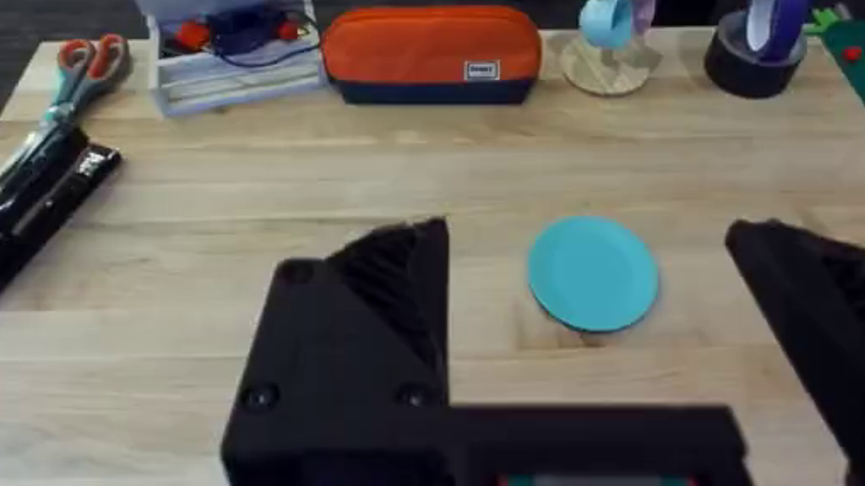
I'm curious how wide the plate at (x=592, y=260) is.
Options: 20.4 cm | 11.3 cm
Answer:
11.3 cm
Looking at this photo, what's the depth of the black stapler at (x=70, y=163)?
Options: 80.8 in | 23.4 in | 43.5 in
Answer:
23.4 in
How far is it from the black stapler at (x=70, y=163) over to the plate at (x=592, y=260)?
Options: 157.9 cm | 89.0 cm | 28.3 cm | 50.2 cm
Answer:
50.2 cm
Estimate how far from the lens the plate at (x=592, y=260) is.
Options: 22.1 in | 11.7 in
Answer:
22.1 in
